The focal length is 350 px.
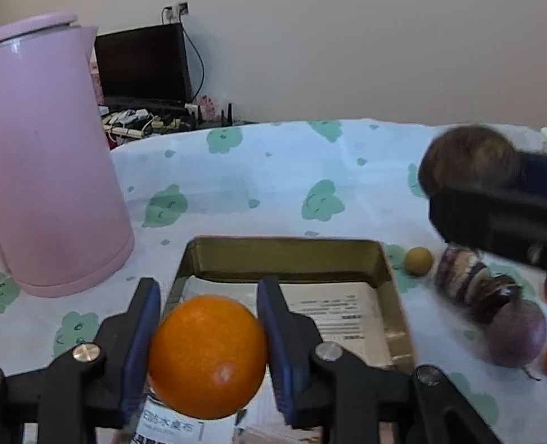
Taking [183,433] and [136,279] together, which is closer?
[183,433]

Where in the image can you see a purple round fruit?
(516, 332)

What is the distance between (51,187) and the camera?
21.8 centimetres

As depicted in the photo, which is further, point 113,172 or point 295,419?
point 113,172

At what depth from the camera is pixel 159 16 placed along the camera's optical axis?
160.9cm

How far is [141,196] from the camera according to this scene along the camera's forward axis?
1.214ft

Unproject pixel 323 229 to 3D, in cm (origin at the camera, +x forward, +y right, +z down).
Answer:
(34.7, 5.1, 0.8)

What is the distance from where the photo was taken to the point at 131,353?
76 mm

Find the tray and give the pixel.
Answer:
(284, 259)

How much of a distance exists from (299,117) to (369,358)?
4.815ft

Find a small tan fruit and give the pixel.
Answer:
(418, 261)

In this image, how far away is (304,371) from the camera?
78 millimetres

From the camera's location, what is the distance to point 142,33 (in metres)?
1.56

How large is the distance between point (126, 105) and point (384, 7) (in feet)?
5.15

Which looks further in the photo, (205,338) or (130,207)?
(130,207)

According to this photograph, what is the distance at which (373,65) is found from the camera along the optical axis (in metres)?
1.28

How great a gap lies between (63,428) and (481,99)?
1480 millimetres

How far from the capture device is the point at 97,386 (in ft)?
0.21

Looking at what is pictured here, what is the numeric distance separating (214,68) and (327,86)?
615 mm

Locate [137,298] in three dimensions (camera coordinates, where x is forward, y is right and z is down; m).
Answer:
(0.097, -0.041, 0.024)
